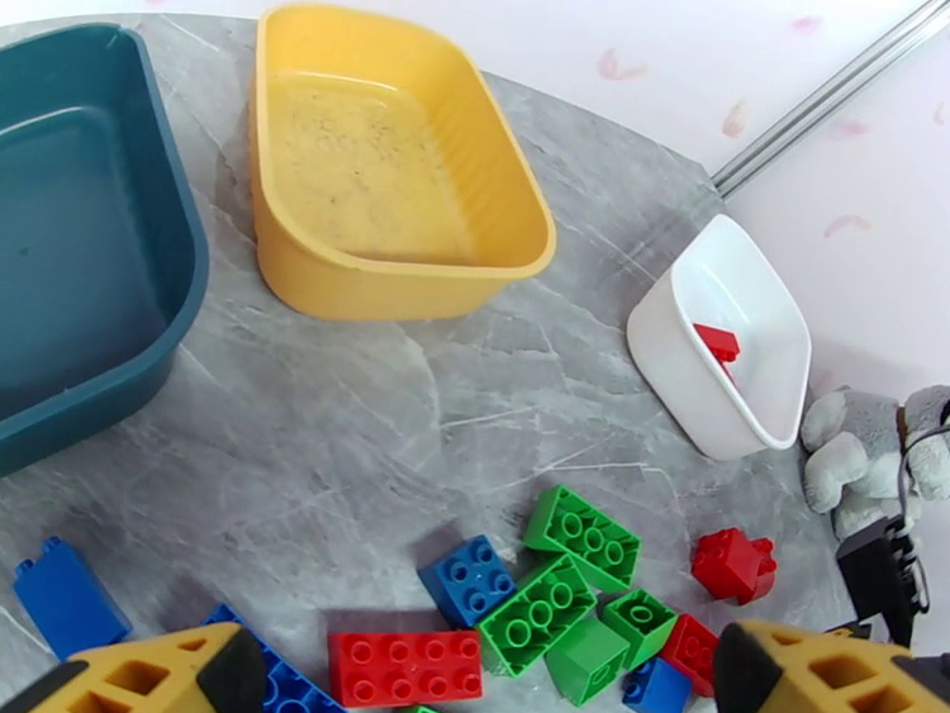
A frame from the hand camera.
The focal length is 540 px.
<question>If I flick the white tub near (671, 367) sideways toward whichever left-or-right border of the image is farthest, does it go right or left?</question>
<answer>left</answer>
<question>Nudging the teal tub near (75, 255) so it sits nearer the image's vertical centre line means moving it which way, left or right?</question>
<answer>right</answer>
